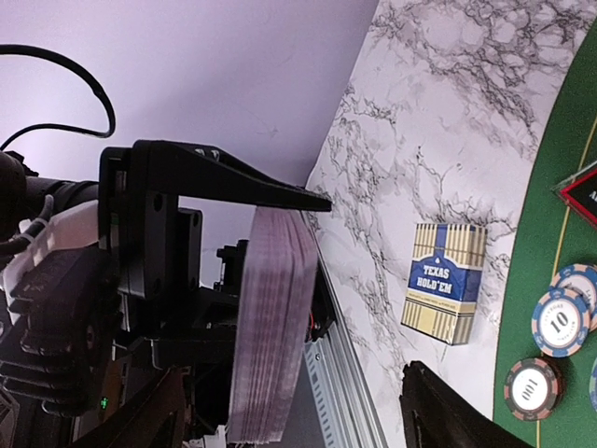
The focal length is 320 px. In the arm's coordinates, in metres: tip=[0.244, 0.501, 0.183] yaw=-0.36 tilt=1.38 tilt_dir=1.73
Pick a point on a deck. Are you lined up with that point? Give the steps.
Deck: pixel (275, 327)
Where the gripper would land if lowered straight down: (294, 384)
Offset right in the picture ≈ 0.028 m (measured parallel to the ground, though from here the point appears left of the landing spot)
Offset up in the picture ≈ 0.012 m
Picture right, in the arm's axes = (cos(yaw), sin(yaw)) = (cos(-0.36), sin(-0.36)) = (0.936, -0.352)
Picture up, in the arm's axes = (-sin(yaw), cos(yaw)) = (0.352, 0.936)
Move = offset right * picture right + offset up * picture up = 0.028 * (0.936, -0.352) + 0.012 * (0.352, 0.936) = (0.030, 0.001) m
Target = tip + move = (0.244, 0.501) + (0.030, 0.001) = (0.274, 0.502) m
Distance to move = sqrt(0.030^2 + 0.001^2) = 0.030 m
Lined up (within 0.02 m)? 0.030 >= 0.02, so no
